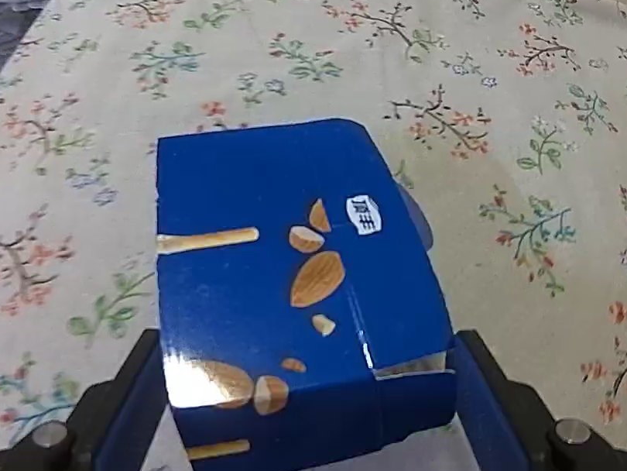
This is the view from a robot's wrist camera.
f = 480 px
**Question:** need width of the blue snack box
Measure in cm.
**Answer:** About 6.9 cm

